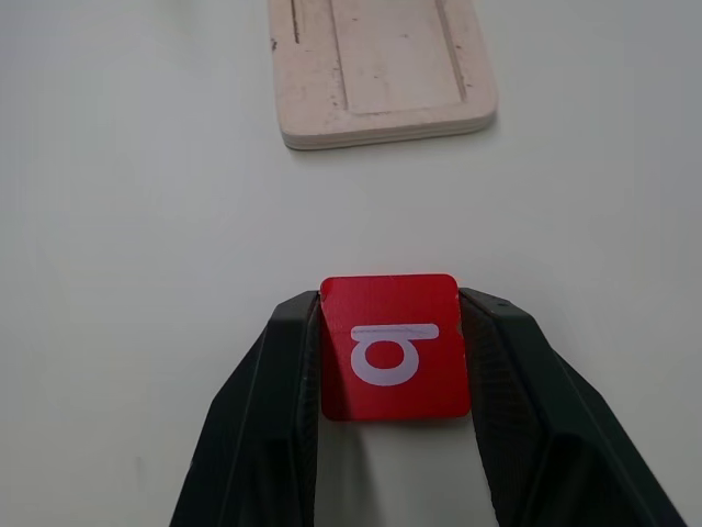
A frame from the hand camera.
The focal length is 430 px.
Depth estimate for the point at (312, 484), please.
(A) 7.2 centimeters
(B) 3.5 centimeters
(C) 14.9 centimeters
A
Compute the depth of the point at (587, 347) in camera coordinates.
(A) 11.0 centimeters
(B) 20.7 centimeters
A
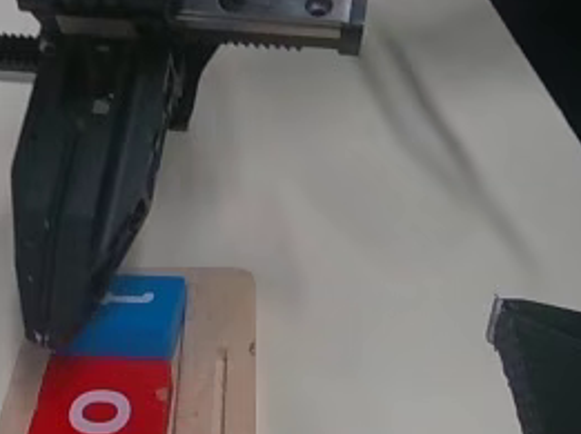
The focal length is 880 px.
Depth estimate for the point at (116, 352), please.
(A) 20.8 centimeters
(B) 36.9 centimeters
A
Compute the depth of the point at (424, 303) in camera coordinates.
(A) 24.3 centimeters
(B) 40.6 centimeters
A
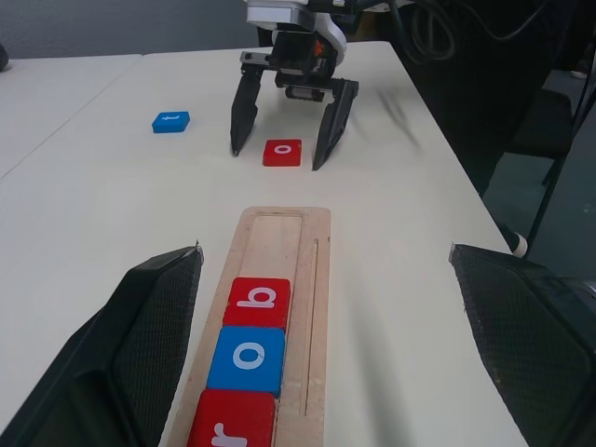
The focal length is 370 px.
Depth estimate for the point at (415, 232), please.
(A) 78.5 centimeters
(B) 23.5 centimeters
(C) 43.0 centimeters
B
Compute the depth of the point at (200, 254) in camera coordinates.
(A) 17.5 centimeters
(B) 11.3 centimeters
B
